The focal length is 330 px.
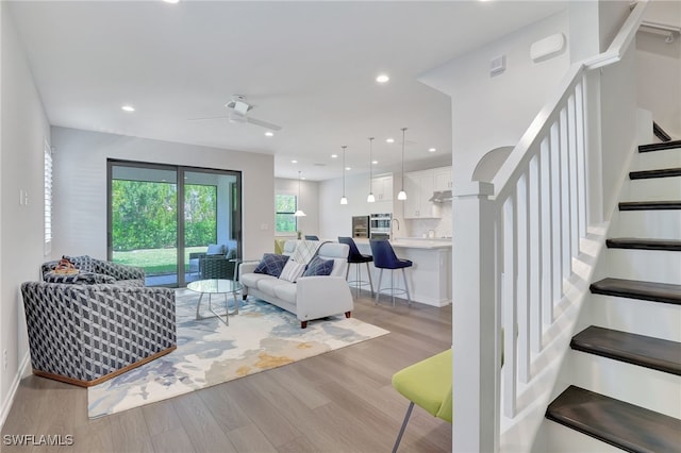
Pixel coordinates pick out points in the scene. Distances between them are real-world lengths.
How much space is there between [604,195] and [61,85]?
495 centimetres

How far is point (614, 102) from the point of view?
1.82 meters

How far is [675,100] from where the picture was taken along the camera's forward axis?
2.72 metres

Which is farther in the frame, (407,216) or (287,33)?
(407,216)

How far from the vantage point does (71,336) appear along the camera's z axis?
246cm

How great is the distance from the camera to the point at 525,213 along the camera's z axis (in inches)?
46.5

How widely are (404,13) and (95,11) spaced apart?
7.21 feet

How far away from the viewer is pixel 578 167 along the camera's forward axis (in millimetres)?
1575

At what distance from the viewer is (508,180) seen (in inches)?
41.3

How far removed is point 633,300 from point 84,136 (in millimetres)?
6713

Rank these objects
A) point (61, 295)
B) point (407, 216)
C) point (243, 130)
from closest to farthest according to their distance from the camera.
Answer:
point (61, 295)
point (243, 130)
point (407, 216)

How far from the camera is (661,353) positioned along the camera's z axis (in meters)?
1.17

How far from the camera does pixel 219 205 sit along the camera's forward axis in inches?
263

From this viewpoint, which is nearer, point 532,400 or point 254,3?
point 532,400

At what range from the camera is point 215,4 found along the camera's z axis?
2279mm

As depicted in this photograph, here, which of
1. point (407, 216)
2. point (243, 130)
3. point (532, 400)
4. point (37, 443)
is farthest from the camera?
point (407, 216)

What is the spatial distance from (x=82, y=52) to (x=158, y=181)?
10.8 ft

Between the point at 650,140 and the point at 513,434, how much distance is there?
215 centimetres

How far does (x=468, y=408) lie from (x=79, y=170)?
623 centimetres

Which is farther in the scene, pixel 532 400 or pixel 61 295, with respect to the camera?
pixel 61 295

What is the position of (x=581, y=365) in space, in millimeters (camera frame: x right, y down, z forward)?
(935, 539, 1291)

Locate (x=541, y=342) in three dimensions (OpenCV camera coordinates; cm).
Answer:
(77, 44, 127)

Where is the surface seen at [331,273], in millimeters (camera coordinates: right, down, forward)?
(-112, 584, 4105)
